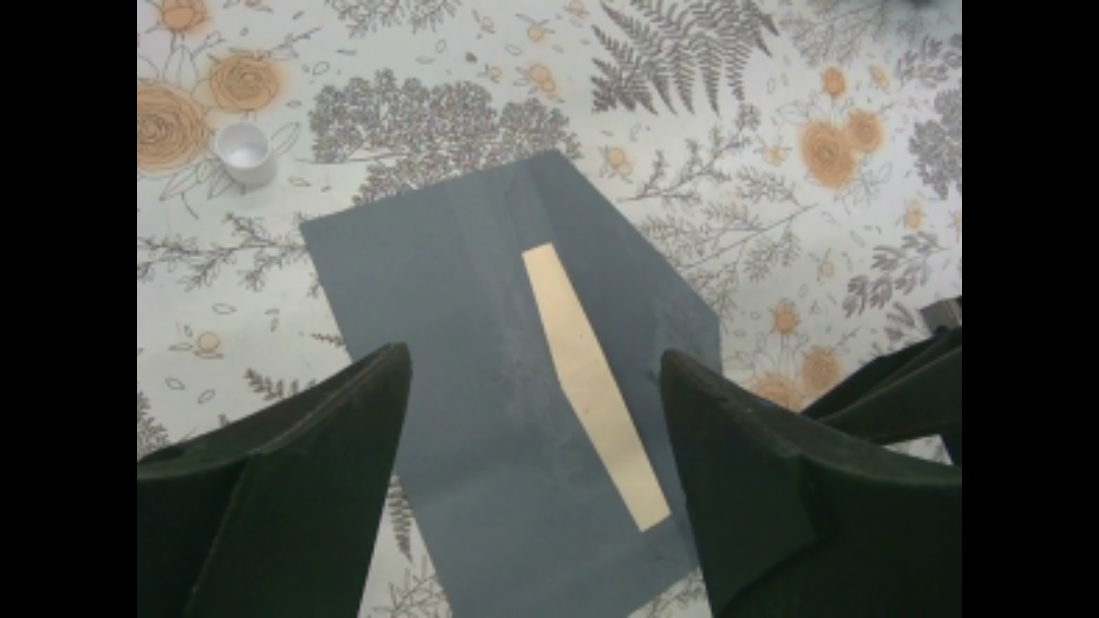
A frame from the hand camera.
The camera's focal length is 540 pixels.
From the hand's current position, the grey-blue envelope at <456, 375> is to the left.
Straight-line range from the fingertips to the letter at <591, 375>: 115 millimetres.
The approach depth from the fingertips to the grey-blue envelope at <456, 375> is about 44 millimetres.
